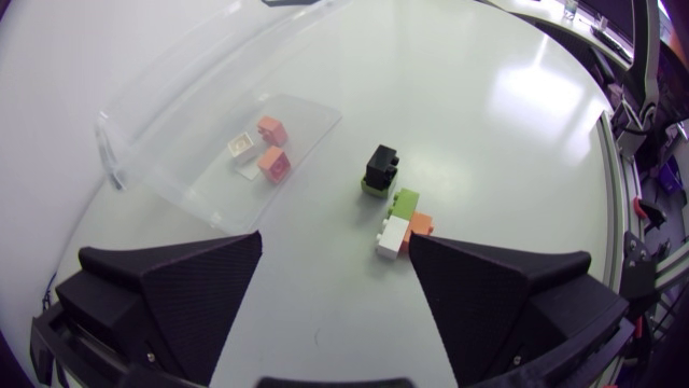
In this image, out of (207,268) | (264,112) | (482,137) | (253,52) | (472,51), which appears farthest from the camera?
(472,51)

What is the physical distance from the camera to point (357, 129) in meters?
0.33

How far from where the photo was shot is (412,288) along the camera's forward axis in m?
0.21

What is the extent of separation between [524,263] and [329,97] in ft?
0.93

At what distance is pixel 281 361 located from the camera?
0.605 feet

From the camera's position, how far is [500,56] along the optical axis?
400mm

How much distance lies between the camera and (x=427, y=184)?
10.52 inches

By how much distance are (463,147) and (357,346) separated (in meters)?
0.27

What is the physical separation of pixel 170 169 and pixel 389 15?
65.1 centimetres

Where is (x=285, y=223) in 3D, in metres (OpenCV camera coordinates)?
(-0.055, 0.054, 0.268)

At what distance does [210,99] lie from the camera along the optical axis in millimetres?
140

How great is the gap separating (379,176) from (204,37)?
0.28 m

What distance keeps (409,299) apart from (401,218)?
0.262 feet

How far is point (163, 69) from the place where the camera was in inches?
8.90

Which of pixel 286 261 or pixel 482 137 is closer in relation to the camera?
pixel 286 261

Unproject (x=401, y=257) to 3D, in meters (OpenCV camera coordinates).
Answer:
(0.067, 0.081, 0.229)

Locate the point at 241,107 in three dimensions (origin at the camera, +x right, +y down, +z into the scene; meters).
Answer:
(-0.073, -0.054, 0.178)

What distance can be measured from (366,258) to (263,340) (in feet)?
0.45

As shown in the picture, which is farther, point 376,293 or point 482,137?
point 482,137

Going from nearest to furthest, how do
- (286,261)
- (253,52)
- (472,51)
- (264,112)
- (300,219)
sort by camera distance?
(253,52), (264,112), (286,261), (300,219), (472,51)

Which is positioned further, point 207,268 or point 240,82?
point 240,82

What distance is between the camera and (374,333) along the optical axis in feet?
0.63

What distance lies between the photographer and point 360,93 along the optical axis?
0.37 metres
